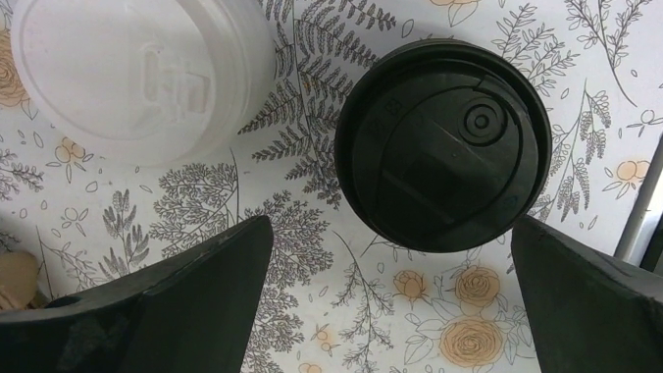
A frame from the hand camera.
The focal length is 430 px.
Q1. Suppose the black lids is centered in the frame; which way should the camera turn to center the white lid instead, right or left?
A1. left

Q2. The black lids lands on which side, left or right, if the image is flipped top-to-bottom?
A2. right

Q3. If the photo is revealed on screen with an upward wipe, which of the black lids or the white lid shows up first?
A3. the black lids

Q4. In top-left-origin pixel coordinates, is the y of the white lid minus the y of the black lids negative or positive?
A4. negative

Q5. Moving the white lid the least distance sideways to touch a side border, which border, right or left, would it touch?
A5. left

